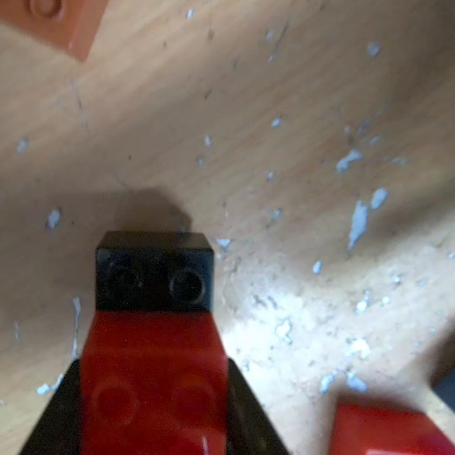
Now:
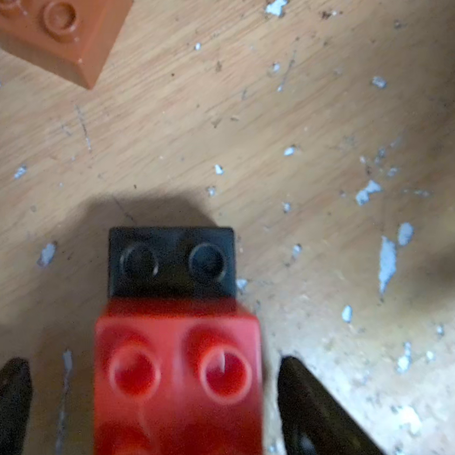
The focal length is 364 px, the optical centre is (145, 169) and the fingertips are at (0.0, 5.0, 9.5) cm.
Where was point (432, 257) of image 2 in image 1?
[400, 219]
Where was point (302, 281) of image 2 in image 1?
[279, 240]
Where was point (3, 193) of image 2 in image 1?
[8, 165]
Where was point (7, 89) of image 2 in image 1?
[2, 63]
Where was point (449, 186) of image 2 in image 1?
[426, 154]
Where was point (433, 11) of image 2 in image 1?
out of view
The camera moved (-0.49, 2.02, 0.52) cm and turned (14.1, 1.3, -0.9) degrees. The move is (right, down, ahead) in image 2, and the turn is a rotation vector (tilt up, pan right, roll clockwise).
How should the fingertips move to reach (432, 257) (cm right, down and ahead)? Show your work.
Match in image 1: (400, 219)
Lens distortion: small
With the camera's turn undone = (400, 219) rotated by (-14.1, -1.3, 0.9) degrees = (403, 318)
Shift in y = 318 - 257 = 61 px
Pixels from centre = 318 - 169 = 149 px
Depth = (focal length * move down - pixels from centre * move ahead) / shift = (364 * 2.02 - 149 * 0.52) / 61 = (735.28 - 77.48) / 61 = 657.8 / 61 = 10.8 cm
Right of the camera = (x - centre x) * depth / focal length = (432 - 145) * 10.8 / 364 = 8.5 cm
Down from the camera = (y - centre y) * depth / focal length = (257 - 169) * 10.8 / 364 = 2.6 cm
Offset = (right, down, depth) - fingertips = (8.5, 2.6, 10.8) - (0.0, 5.0, 9.5) = (8.5, -2.4, 1.3) cm
Would the fingertips close on that exact spot? no
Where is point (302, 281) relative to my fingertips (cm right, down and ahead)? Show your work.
Match in image 1: (279, 240)
Lens distortion: small
With the camera's turn undone = (279, 240) rotated by (-14.1, -1.3, 0.9) degrees = (279, 341)
Shift in y = 341 - 281 = 60 px
Pixels from centre = 341 - 169 = 172 px
Depth = (focal length * move down - pixels from centre * move ahead) / shift = (364 * 2.02 - 172 * 0.52) / 60 = (735.28 - 89.44) / 60 = 645.84 / 60 = 10.8 cm
Right of the camera ~ 4.6 cm
Down from the camera ~ 3.1 cm
Offset = (right, down, depth) - fingertips = (4.6, 3.1, 10.8) - (0.0, 5.0, 9.5) = (4.6, -1.9, 1.3) cm
Would the fingertips close on that exact spot? no
